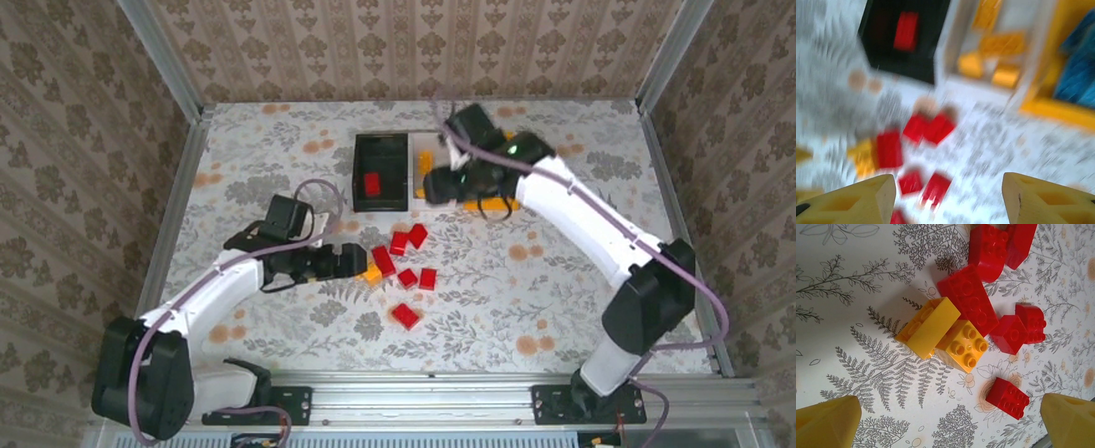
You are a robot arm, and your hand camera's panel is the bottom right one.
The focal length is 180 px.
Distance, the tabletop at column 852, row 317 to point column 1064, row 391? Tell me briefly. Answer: Best guess: 340 millimeters.
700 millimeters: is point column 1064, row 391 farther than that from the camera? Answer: no
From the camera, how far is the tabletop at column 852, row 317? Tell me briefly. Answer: I'd estimate 135 millimeters.
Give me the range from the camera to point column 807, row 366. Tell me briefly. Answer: About 124 millimeters.
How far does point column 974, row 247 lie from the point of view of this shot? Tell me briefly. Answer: 175 millimeters or so.
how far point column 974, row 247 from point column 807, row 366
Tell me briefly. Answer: Roughly 170 millimeters.
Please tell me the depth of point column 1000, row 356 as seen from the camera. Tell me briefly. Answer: Roughly 220 millimeters from the viewpoint.
